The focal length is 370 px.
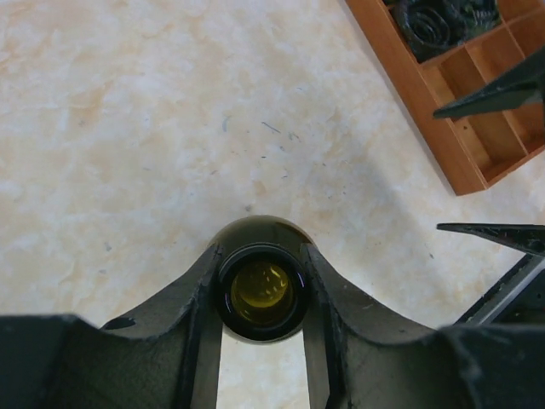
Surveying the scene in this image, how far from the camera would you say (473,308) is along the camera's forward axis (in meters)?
0.480

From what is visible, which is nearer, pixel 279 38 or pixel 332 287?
pixel 332 287

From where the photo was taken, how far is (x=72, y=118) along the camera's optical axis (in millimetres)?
384

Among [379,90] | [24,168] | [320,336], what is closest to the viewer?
[320,336]

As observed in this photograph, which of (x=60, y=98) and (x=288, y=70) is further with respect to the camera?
(x=288, y=70)

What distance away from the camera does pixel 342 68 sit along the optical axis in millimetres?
484

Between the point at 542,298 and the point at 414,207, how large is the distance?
0.723ft

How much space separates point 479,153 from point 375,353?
544mm

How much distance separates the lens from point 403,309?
45.3 cm

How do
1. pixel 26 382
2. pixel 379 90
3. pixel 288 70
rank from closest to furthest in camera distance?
pixel 26 382 < pixel 288 70 < pixel 379 90

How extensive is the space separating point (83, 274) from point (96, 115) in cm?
16.9

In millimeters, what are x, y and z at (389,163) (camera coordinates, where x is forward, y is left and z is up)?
(481, -151, 54)

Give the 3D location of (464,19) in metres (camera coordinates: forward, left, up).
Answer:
(0.467, -0.243, 0.235)

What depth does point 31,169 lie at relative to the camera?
365 mm

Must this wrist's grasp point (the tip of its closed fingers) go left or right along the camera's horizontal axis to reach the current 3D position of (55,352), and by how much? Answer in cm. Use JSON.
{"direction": "left", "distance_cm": 1.6}

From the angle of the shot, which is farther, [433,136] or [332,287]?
[433,136]

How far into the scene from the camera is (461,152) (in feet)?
1.503

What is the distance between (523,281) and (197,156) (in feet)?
1.514

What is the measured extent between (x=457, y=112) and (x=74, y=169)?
0.365 meters

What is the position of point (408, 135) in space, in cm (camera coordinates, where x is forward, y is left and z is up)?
(49.5, -18.1, 9.2)

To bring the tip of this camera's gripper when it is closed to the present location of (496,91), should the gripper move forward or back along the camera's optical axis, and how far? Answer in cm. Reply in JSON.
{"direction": "forward", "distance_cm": 11.2}

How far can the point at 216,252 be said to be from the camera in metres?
0.130

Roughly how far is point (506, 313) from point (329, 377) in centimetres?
50.2

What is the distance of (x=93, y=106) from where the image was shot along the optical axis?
39.1 cm

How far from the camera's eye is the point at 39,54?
15.15 inches

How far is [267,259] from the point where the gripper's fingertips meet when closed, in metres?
0.037

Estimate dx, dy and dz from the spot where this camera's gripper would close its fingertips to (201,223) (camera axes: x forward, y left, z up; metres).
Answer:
(0.254, 0.075, -0.002)
